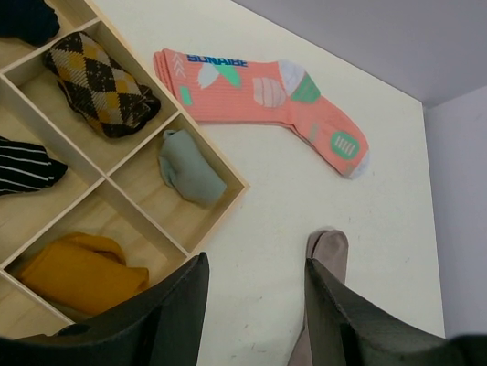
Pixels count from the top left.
1. With the camera turned upside down around its lens axis, which side of the coral-pink sock at [254, 91] would the mustard roll at [80, 270] be on, right or left?
right
2. Would shifting the coral-pink sock at [254, 91] a little to the right in the picture bring it closer to the argyle roll at [98, 82] there?
no
3. Suppose the coral-pink sock at [254, 91] and the argyle roll at [98, 82] traded spots. Would the coral-pink sock at [254, 91] then be farther from the camera than the argyle roll at [98, 82]?
no
4. Swinging the camera left or right would put the argyle roll at [98, 82] closer to the centre of view. Which is it?
left
5. To get the coral-pink sock at [254, 91] sharp after focusing on the argyle roll at [98, 82], would the focus have to move farther out?
yes
